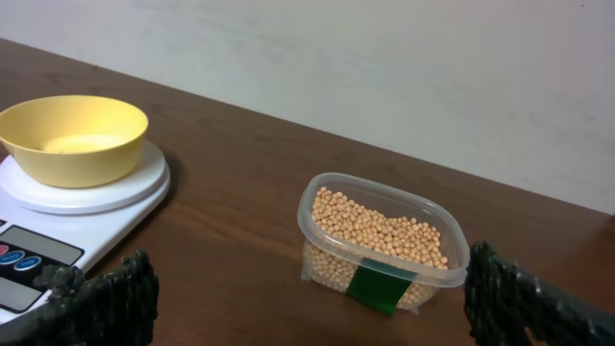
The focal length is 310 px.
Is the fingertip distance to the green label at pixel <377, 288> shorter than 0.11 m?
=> no
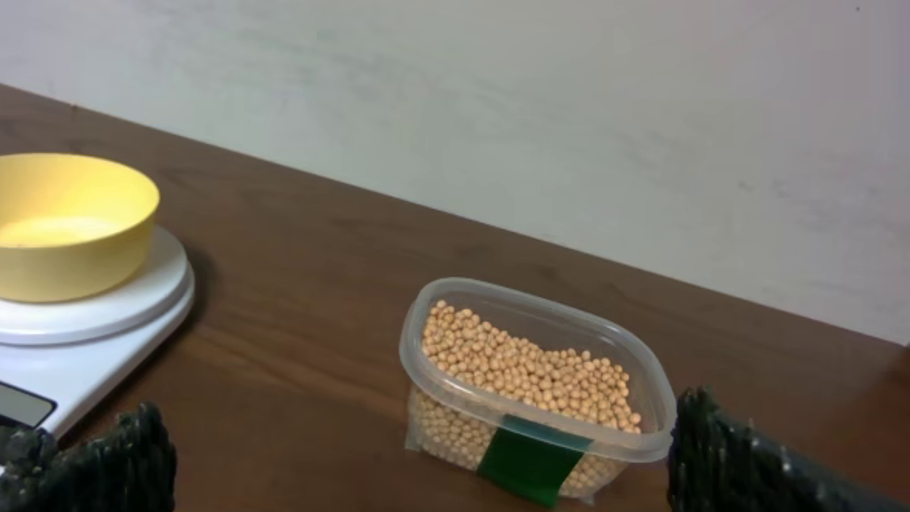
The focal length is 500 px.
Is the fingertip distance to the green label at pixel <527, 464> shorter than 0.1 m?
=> no
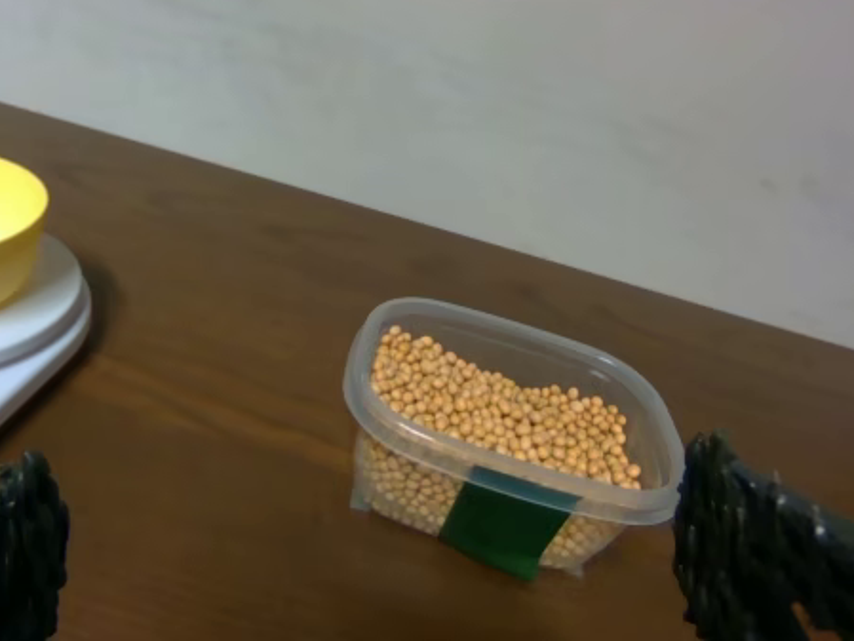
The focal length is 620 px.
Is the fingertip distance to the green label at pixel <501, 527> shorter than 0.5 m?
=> yes
